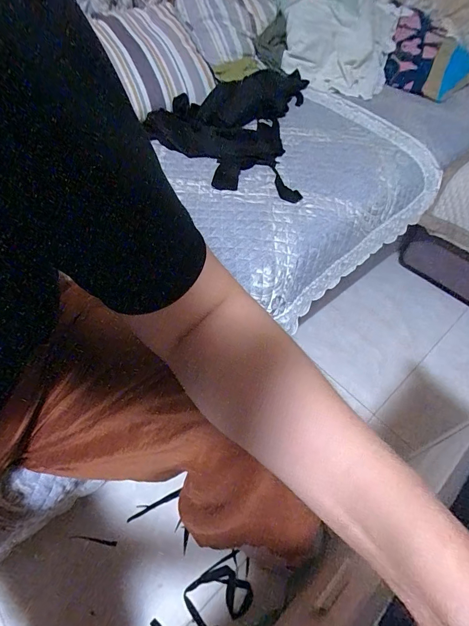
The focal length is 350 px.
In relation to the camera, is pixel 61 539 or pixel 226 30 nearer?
pixel 61 539

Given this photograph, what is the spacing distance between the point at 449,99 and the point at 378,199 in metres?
0.658

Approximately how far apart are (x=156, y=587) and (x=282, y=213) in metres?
0.720

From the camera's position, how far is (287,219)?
64.5 cm

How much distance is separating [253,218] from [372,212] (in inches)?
10.92

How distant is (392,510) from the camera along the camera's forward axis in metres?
0.177

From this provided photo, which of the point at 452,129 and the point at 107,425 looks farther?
the point at 452,129

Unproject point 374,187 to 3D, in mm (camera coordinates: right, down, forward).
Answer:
(296, -264, 737)

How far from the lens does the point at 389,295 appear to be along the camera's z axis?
108.8cm

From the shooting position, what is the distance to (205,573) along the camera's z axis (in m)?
0.642

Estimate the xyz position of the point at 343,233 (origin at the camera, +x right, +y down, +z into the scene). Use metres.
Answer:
(0.213, -0.156, 0.685)

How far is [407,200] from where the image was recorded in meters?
0.815

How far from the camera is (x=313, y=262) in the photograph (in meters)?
0.645

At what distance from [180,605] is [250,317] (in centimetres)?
62.0

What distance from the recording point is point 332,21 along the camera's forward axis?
36.12 inches

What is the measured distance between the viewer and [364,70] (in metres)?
0.962

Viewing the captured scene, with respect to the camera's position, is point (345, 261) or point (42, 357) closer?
point (42, 357)

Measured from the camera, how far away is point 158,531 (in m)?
0.680

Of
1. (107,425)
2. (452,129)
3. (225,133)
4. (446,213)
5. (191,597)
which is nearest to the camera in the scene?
(107,425)

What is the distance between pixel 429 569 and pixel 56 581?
0.707 meters

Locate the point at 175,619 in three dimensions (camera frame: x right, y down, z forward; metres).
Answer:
(-0.102, 0.528, 0.603)

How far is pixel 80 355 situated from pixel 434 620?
351 millimetres

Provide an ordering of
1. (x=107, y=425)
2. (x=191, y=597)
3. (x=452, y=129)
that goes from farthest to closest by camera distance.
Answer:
(x=452, y=129) → (x=191, y=597) → (x=107, y=425)
